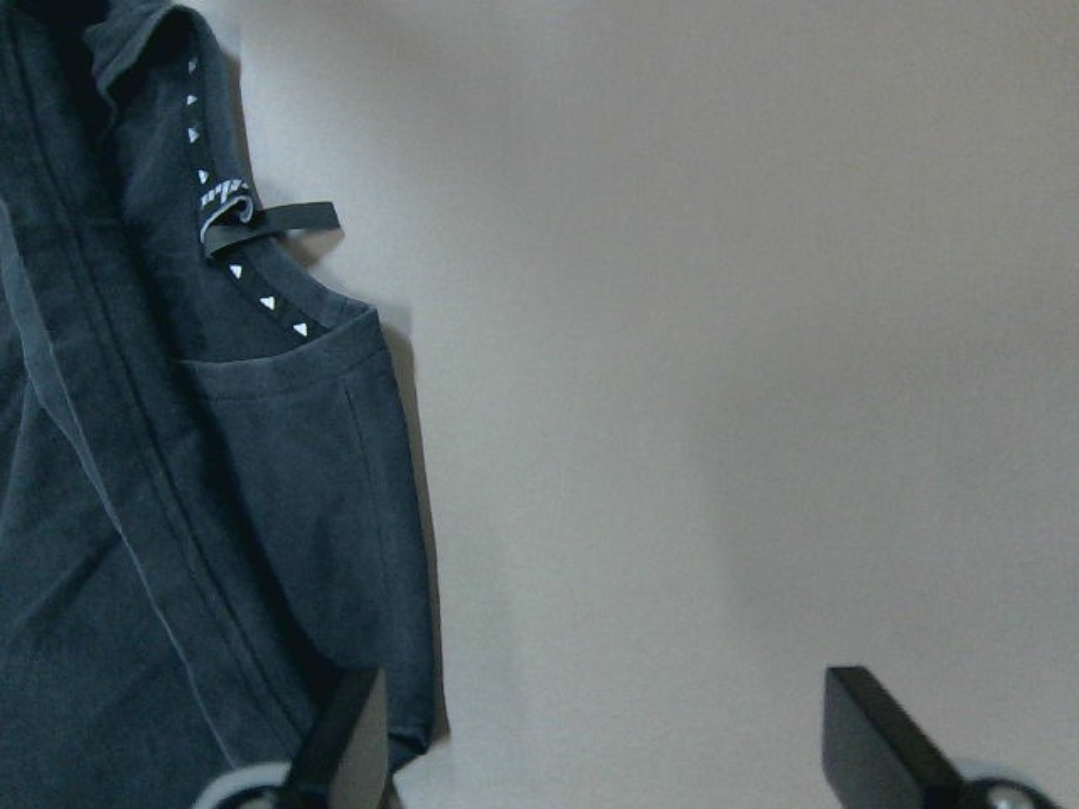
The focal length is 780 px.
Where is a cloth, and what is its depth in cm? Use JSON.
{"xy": [211, 540], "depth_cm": 29.5}
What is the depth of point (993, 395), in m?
0.254
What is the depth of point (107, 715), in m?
0.285
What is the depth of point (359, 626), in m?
0.279
